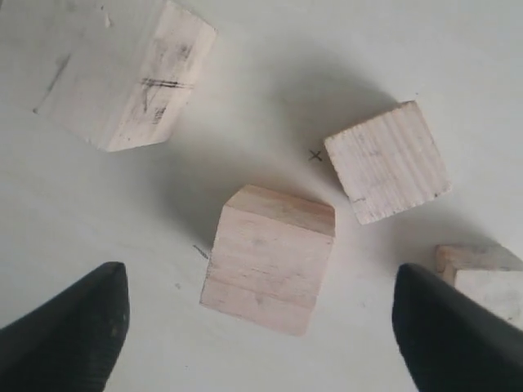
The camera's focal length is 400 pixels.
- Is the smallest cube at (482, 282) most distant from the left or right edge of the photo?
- Left
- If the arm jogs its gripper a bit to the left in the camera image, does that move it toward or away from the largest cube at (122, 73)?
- Toward
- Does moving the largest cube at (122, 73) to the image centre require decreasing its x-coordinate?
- No
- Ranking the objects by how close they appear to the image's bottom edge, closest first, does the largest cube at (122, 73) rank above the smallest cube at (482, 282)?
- No
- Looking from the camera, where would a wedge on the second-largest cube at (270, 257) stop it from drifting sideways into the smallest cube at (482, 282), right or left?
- Right
